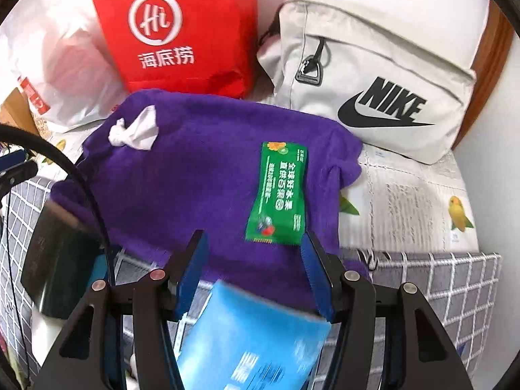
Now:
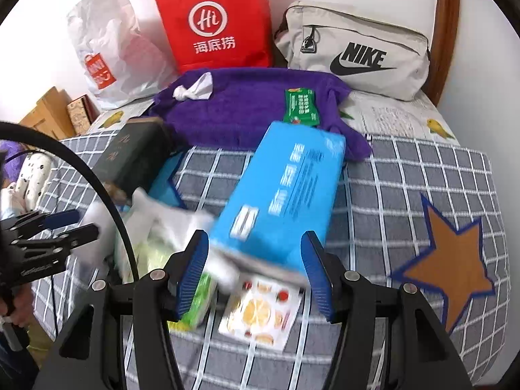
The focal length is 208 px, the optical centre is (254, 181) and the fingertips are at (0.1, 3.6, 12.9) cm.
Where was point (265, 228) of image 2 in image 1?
out of view
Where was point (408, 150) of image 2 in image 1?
[419, 278]
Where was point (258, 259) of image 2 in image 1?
out of view
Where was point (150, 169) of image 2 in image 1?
[80, 271]
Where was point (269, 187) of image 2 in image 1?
out of view
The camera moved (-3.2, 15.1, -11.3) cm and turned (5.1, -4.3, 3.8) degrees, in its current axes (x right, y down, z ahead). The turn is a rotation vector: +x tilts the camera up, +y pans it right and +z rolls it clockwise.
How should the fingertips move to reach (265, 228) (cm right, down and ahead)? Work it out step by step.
In image 1: out of view, so can't triangulate
Depth: about 15.2 cm
Right of the camera = (x - centre x) * depth / focal length = (265 - 254) * 15.2 / 208 = 0.8 cm
Down from the camera = (y - centre y) * depth / focal length = (228 - 181) * 15.2 / 208 = 3.4 cm
Offset = (right, down, depth) - fingertips = (0.8, 3.4, 15.2) - (0.1, 3.6, 12.9) = (0.7, -0.2, 2.3) cm
Between the fingers? no
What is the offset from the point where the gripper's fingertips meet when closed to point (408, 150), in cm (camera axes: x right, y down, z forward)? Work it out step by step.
In image 1: (419, 278)
Lens distortion: too large to triangulate
Depth: about 24.2 cm
Right of the camera: about 22.6 cm
Down from the camera: about -4.7 cm
Offset = (right, down, depth) - fingertips = (22.6, -4.7, 24.2) - (0.1, 3.6, 12.9) = (22.5, -8.3, 11.3) cm
Between the fingers? no
